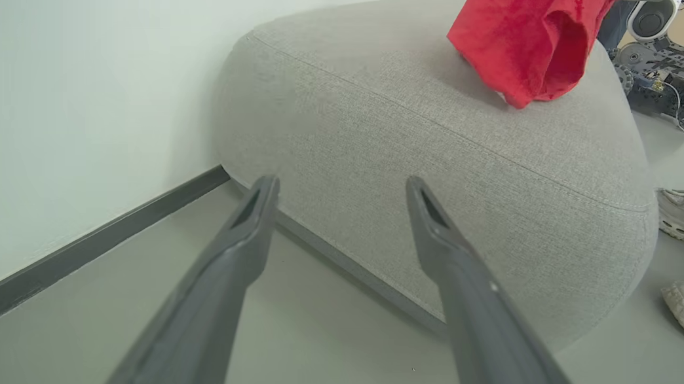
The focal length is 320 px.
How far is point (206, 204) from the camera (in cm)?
61.9
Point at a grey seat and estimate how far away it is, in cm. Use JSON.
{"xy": [356, 106], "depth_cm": 35.0}
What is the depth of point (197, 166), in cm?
58.7
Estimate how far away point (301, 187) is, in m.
0.422
